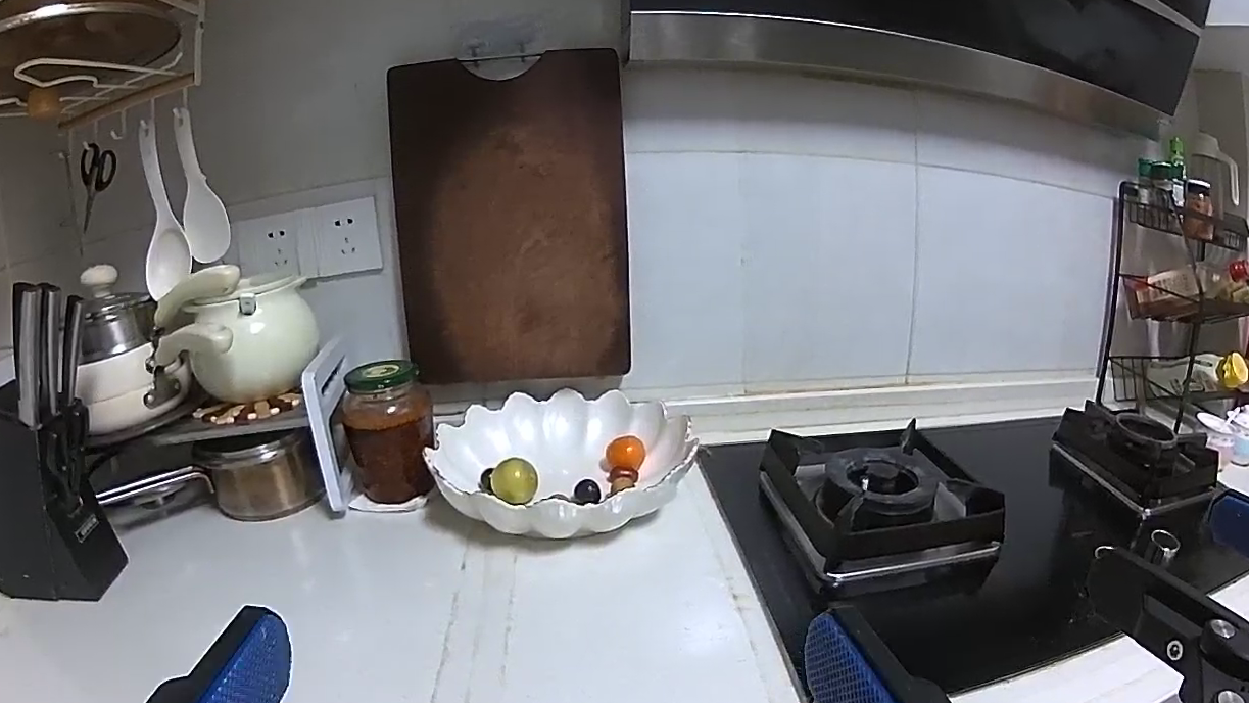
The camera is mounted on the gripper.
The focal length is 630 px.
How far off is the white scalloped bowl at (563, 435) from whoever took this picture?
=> Close to 768 millimeters.
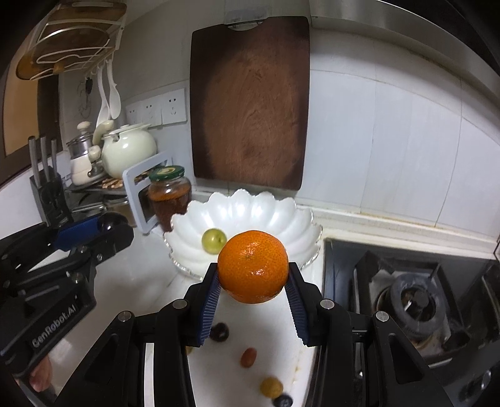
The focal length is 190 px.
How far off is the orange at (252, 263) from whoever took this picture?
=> Close to 100 millimeters.
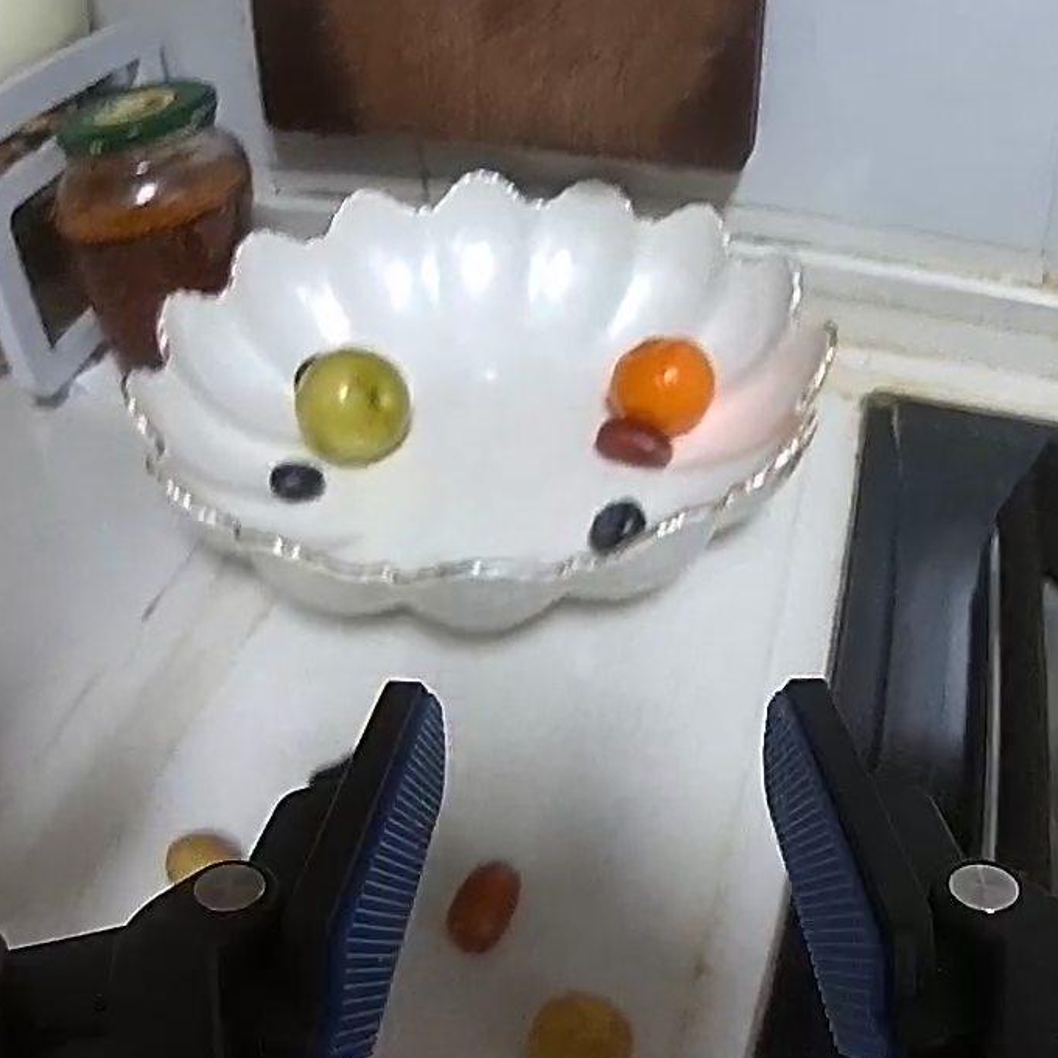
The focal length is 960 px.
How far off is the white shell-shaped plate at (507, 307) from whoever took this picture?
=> Close to 483 millimeters.
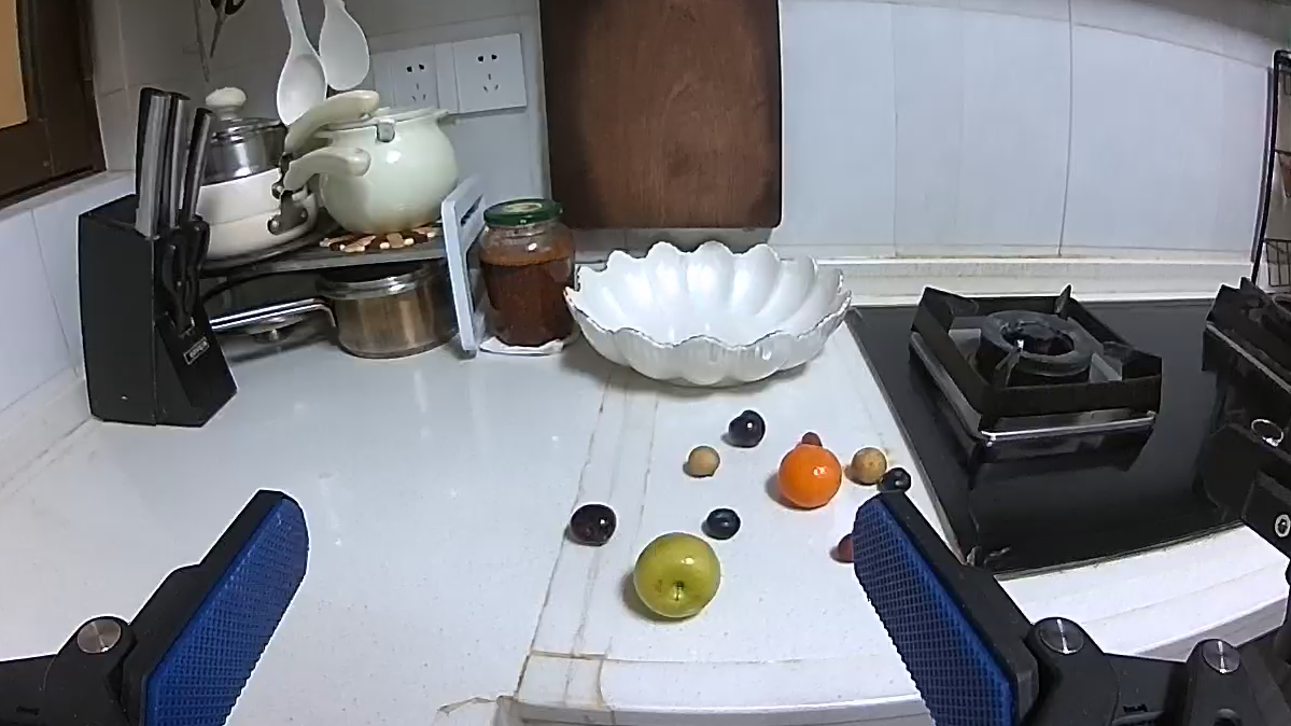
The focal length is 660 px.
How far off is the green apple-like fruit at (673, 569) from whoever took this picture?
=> Close to 332 millimeters.
